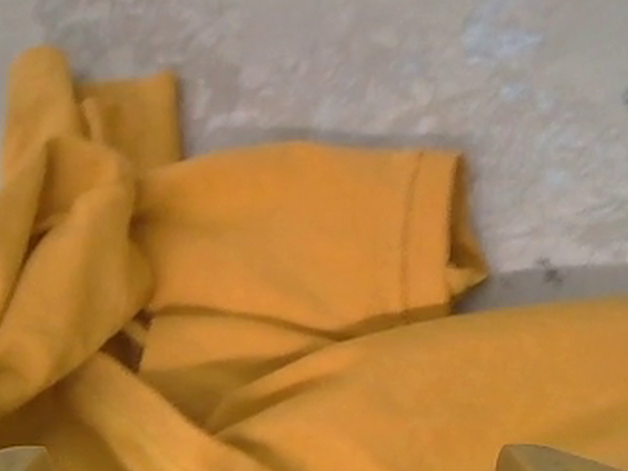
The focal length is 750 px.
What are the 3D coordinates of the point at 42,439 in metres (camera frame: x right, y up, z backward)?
(-0.109, -0.082, -0.297)

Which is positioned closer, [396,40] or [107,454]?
[107,454]

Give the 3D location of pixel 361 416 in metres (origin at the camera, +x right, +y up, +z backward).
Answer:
(0.016, -0.062, -0.262)

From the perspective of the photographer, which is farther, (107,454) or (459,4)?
(459,4)

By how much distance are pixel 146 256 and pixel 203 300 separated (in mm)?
33

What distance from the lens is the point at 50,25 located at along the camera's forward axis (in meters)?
0.44

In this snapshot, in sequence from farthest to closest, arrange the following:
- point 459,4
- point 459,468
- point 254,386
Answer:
1. point 459,4
2. point 254,386
3. point 459,468

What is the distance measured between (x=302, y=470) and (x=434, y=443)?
0.152 ft

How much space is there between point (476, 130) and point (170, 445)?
169 mm

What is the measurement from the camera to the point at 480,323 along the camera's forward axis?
260 mm

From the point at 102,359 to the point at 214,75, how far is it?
155 mm

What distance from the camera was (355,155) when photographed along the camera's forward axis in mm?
310

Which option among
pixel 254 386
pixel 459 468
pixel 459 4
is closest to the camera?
pixel 459 468

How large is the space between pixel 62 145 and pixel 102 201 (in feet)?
0.11

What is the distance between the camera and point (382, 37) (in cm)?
33.3

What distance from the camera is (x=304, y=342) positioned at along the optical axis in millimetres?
291

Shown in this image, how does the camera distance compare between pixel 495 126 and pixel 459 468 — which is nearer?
pixel 459 468

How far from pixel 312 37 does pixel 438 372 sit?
173mm

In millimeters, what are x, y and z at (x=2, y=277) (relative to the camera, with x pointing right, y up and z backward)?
(-119, -16, -282)

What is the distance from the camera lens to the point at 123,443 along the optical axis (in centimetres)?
28.1

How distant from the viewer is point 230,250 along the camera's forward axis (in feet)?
1.06

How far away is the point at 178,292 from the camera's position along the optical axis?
0.32 m

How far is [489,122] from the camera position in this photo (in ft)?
0.99
